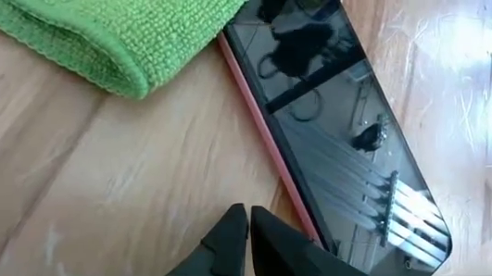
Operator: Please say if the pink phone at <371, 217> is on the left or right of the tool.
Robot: right
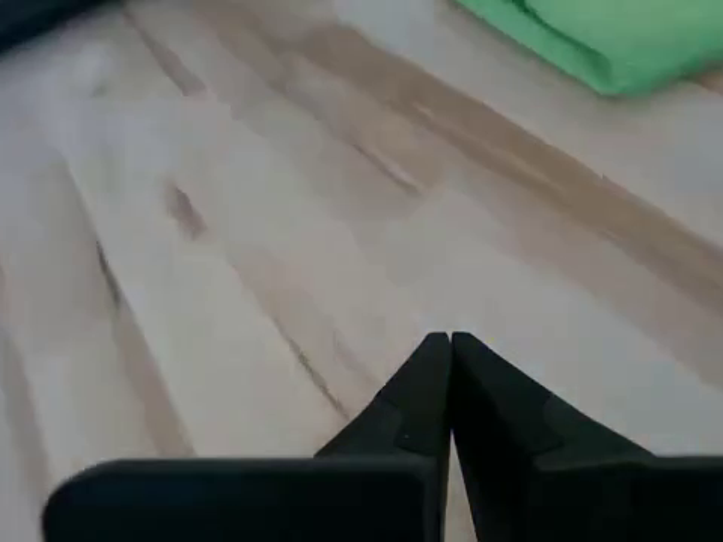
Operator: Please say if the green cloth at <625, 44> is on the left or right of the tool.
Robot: right
